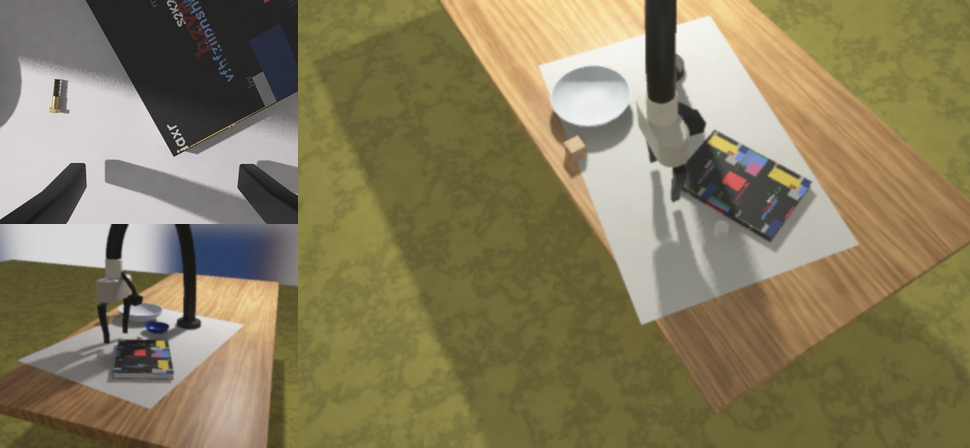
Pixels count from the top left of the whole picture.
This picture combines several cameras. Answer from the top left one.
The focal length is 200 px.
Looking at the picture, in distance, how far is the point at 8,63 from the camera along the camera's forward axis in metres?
0.129

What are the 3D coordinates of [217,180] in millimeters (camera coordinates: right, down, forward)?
(48, 48, 143)

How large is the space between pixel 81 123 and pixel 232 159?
106 millimetres

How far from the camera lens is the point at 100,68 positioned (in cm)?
13.0

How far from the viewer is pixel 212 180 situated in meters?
0.143

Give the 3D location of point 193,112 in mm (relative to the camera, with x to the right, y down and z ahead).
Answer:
(26, 0, 118)

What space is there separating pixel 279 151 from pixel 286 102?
33 millimetres

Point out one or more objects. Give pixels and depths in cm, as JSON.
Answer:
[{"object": "bolt", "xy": [55, 97], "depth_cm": 12.8}]

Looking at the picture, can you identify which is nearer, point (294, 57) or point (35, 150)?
point (294, 57)

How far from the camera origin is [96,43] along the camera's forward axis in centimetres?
12.8

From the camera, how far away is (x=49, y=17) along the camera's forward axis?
0.410 feet

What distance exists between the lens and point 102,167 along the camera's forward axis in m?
0.140

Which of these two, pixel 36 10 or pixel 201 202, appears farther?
pixel 201 202

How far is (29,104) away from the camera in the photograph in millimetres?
133

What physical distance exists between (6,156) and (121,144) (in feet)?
0.257

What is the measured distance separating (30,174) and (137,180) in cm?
7.5

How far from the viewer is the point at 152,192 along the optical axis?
5.65 inches

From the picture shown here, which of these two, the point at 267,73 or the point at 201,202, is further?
the point at 201,202
